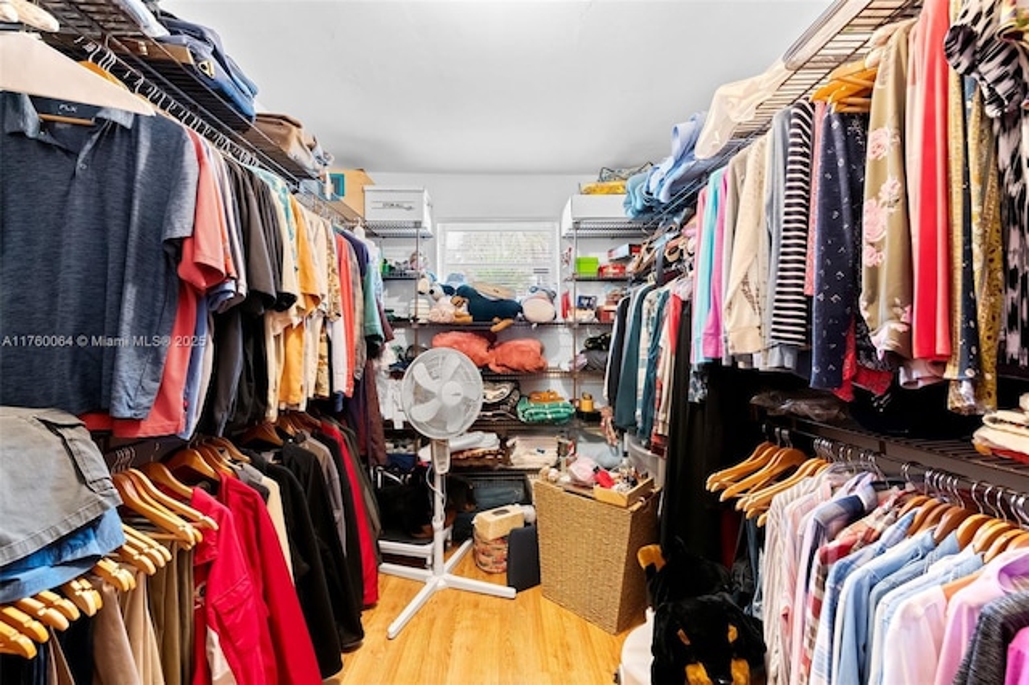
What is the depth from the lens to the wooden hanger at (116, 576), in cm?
83.8
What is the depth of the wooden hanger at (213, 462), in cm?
152.6
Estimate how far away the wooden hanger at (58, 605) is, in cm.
73.9
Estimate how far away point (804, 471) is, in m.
1.383
